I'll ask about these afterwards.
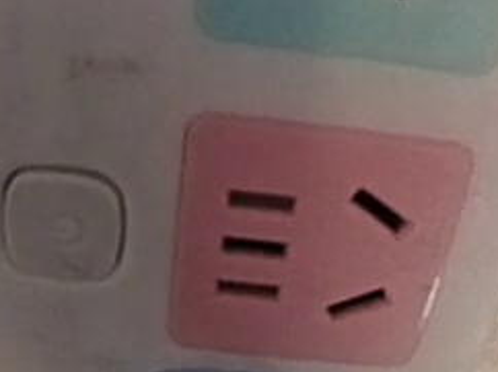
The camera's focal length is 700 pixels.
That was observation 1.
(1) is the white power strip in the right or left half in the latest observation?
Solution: Left
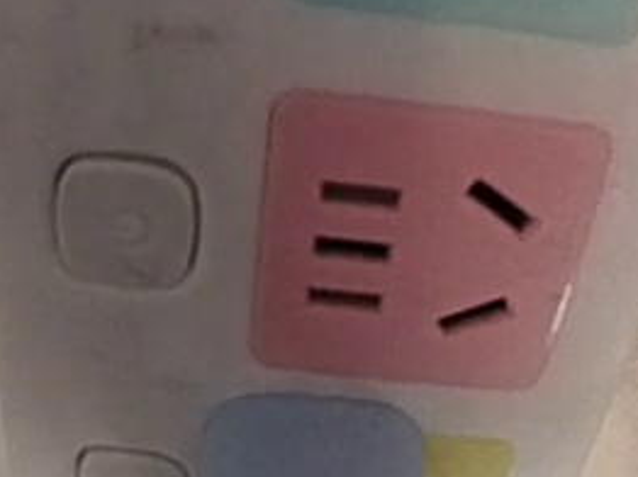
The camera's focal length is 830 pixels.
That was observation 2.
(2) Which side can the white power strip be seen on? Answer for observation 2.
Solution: Left
